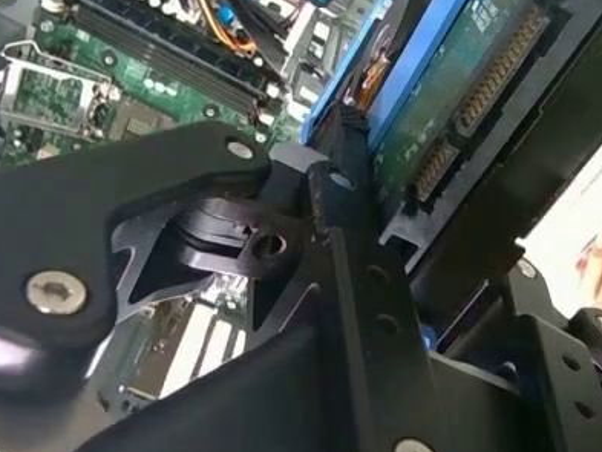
Prompt: How far off is pixel <492, 362> from whoever took this picture (inches)?
Response: 4.0 in

Prompt: Which is closer to where the photo was taken from, pixel <127, 290> or pixel <45, 149>?
Response: pixel <127, 290>

Prompt: Is pixel <429, 150> or is pixel <383, 294> the farther one from the camera?
Response: pixel <429, 150>

Prompt: Report the depth value at pixel <546, 140>. Measure in inches.
Response: 3.8 in

Prompt: Tell me the distance from the camera to pixel <575, 264>. Measure in inches.
Response: 19.3 in

